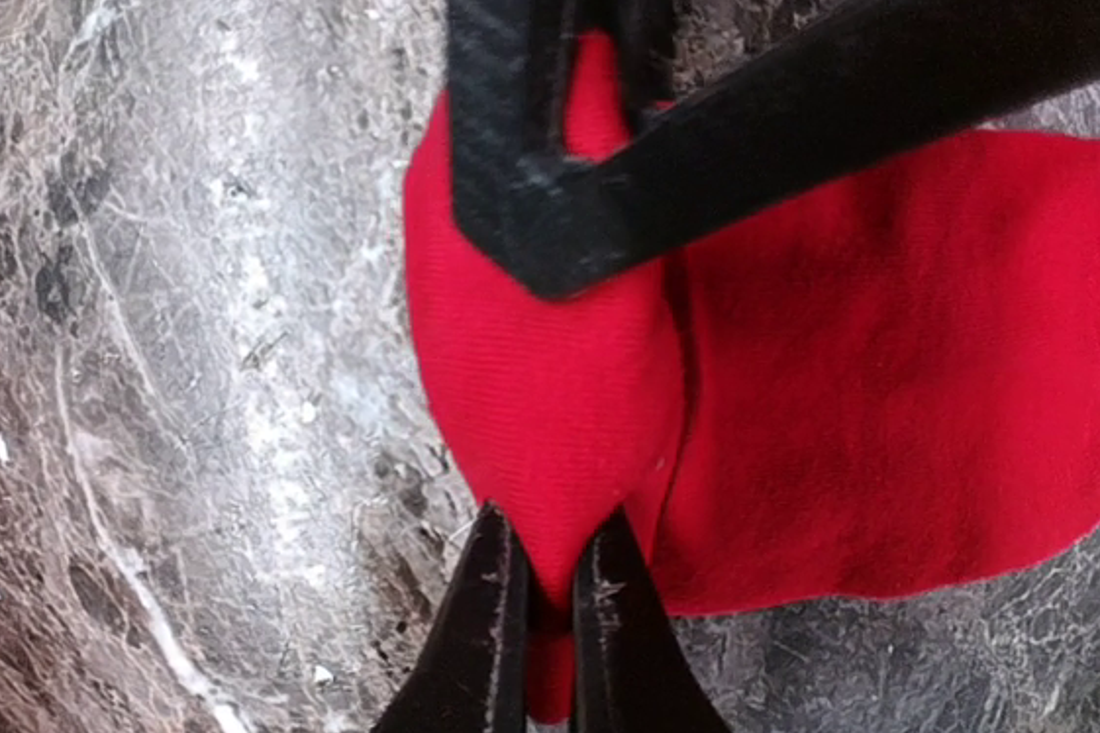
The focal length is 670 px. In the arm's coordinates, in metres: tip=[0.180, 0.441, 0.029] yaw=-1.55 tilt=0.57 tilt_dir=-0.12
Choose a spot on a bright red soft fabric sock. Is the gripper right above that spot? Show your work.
Bright red soft fabric sock: at (912, 351)
Going straight down, the gripper lands at: (552, 535)
Error right in the image ≈ 0.057 m
Error up in the image ≈ 0.021 m
Image right, in the arm's axes = (cos(yaw), sin(yaw)) = (cos(-1.55), sin(-1.55)) = (0.021, -1.000)
Image up, in the arm's axes = (-sin(yaw), cos(yaw)) = (1.000, 0.021)
Move = error right × image right + error up × image up = 0.057 × (0.021, -1.000) + 0.021 × (1.000, 0.021) = (0.022, -0.057) m
Target = tip + move = (0.180, 0.441) + (0.022, -0.057) = (0.202, 0.384) m
Distance to move = √(0.022² + (-0.057)²) = 0.061 m
Lined up (within 0.02 m)? 0.061 ≥ 0.02, so no
